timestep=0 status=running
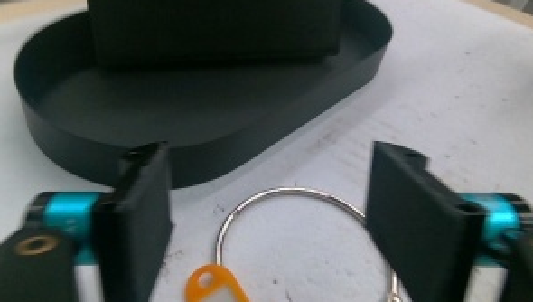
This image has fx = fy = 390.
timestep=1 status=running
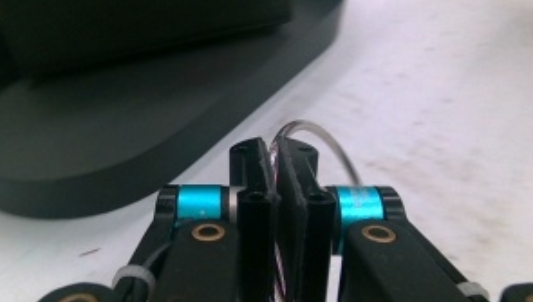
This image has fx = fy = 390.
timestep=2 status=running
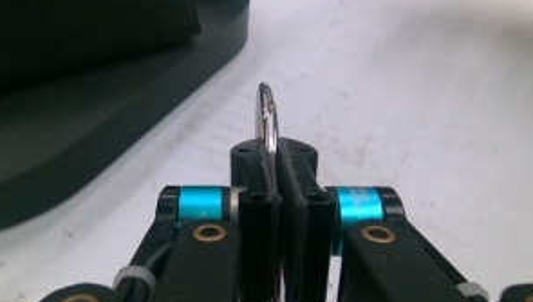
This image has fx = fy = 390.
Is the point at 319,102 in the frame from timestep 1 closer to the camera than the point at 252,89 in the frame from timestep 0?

Yes

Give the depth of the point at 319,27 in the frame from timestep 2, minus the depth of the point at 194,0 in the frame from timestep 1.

7.7 cm

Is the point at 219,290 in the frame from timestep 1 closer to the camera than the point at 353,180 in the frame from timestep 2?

Yes

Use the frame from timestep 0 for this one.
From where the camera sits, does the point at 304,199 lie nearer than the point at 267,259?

No

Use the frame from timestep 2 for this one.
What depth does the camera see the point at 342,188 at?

Around 9.2 cm

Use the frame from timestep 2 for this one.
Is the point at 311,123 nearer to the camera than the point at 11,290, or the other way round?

The point at 11,290

